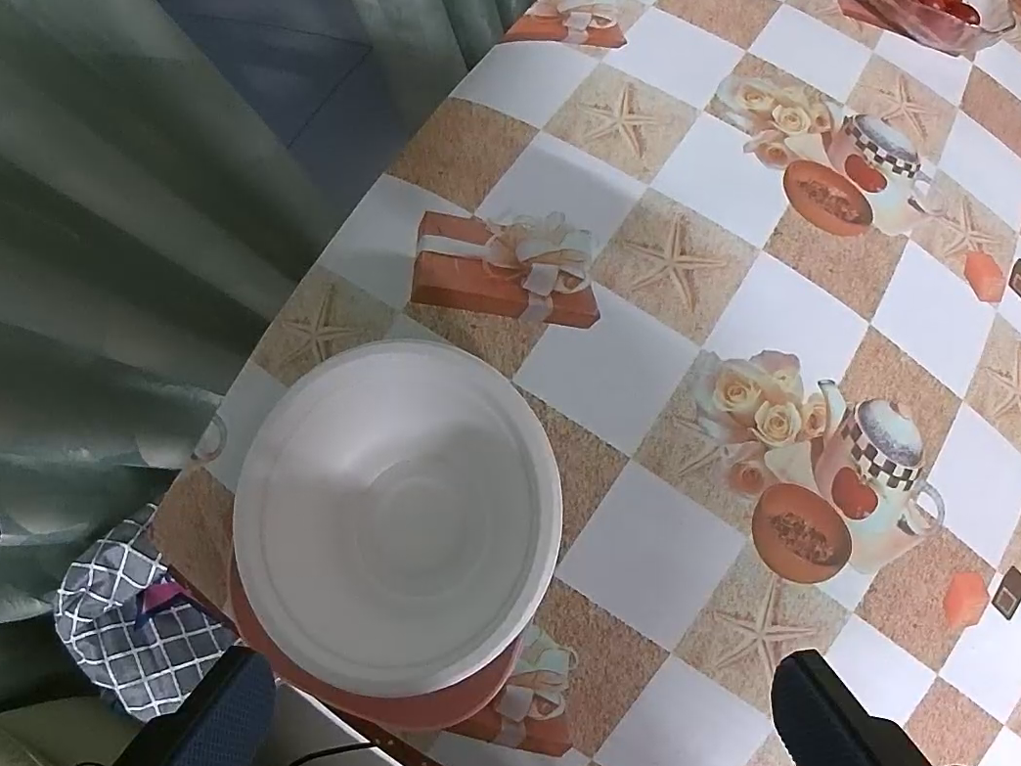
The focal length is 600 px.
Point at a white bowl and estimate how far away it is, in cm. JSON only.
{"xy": [398, 510], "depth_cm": 25.8}
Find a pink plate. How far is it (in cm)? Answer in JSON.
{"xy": [442, 708], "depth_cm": 21.5}
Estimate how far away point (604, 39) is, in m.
0.284
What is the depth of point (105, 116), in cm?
36.9
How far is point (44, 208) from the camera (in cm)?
37.0
